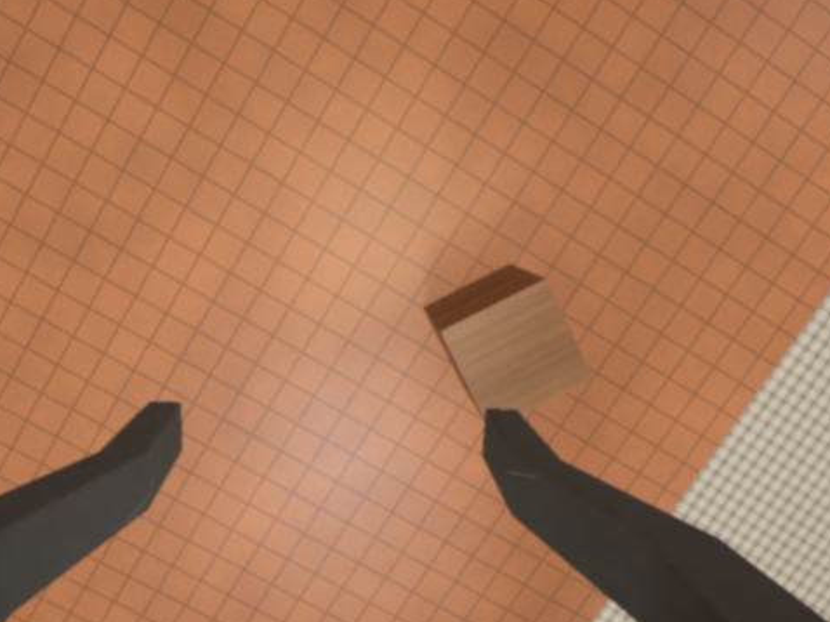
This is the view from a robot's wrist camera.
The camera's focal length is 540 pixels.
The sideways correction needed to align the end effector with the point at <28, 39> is 16 centimeters left.
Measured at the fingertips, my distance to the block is 12 centimeters.
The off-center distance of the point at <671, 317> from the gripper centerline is 19 centimeters right.
